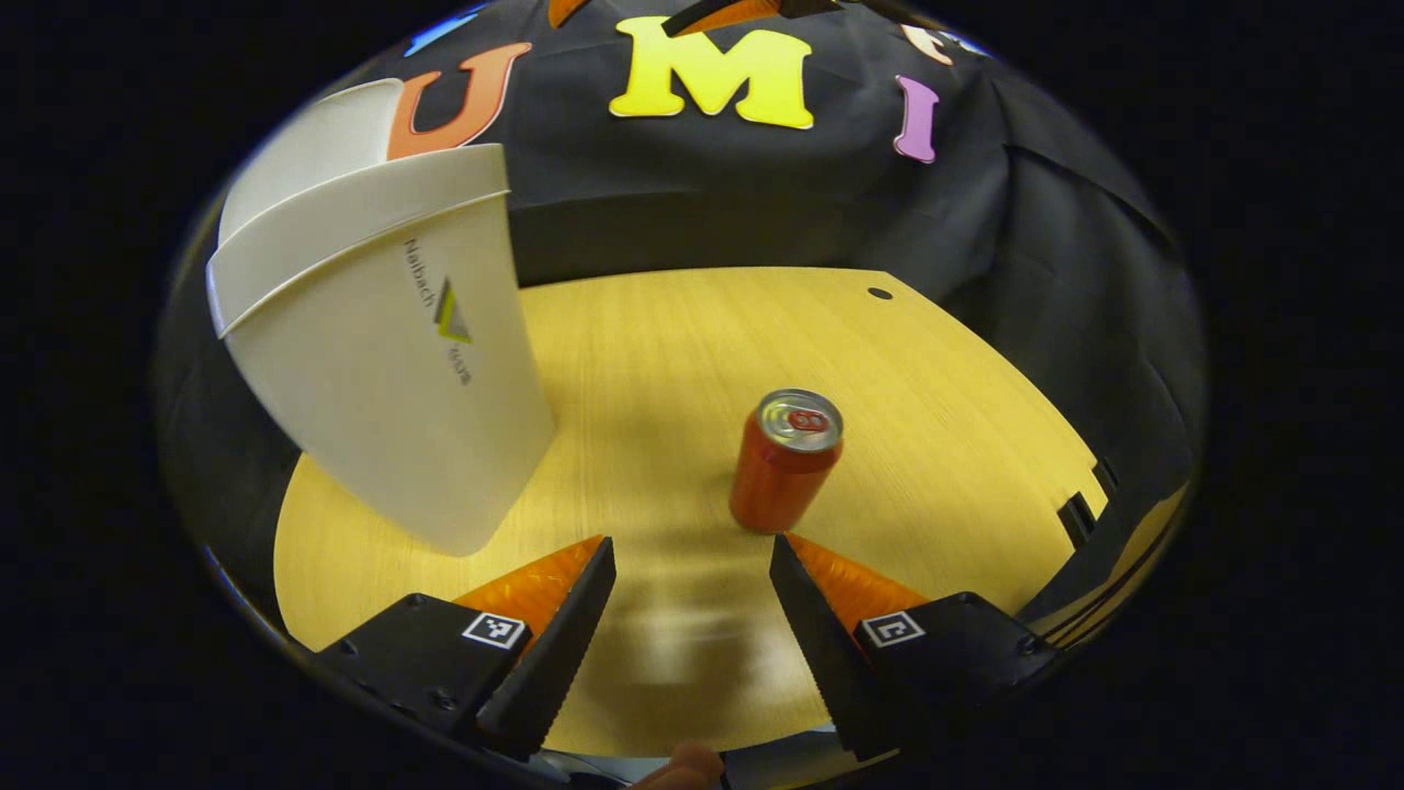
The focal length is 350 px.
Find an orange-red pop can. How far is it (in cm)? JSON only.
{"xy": [785, 461], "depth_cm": 18.2}
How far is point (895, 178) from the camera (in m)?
0.528
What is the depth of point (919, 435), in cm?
32.1
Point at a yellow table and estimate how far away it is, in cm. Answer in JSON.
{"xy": [964, 439], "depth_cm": 32.7}
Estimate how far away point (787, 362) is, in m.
0.415
